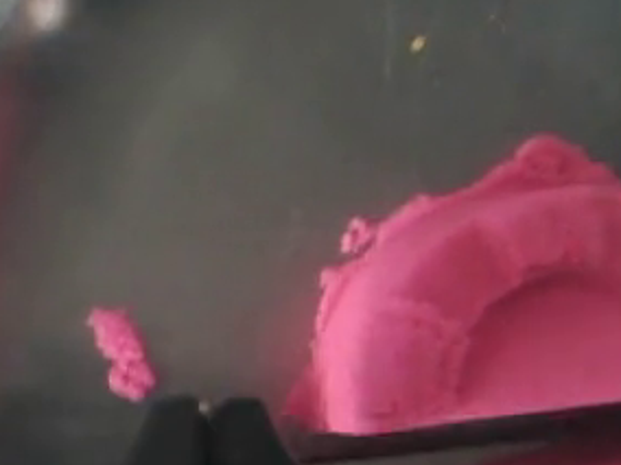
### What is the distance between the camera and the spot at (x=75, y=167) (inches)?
6.4 in

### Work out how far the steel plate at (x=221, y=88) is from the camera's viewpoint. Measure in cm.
17.2 cm

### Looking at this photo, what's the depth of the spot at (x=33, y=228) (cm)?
16.1 cm

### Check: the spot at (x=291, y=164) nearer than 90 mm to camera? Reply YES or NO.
NO

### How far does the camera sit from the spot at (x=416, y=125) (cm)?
17.8 cm

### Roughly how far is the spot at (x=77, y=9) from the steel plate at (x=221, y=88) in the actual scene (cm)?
2.6 cm

